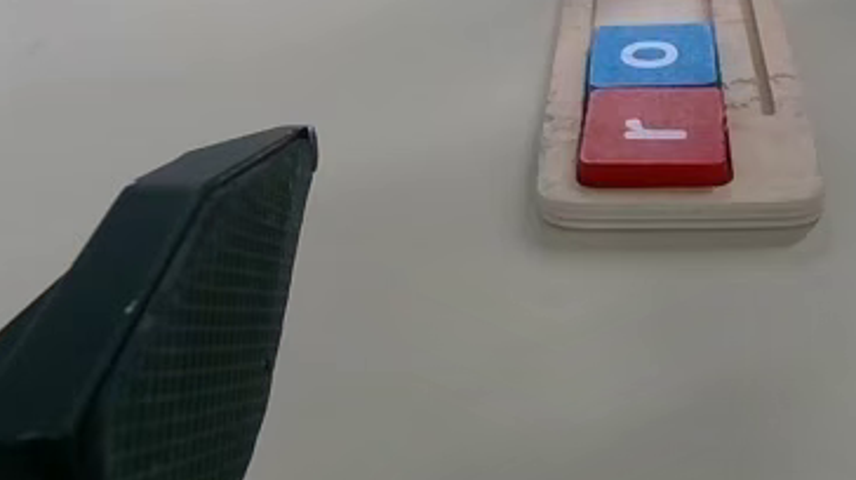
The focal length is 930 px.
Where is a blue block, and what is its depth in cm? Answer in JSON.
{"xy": [652, 52], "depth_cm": 23.0}
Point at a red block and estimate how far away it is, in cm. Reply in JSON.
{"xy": [647, 137], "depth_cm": 20.1}
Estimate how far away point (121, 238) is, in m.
0.07
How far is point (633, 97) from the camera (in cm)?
21.4
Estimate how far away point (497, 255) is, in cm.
19.0
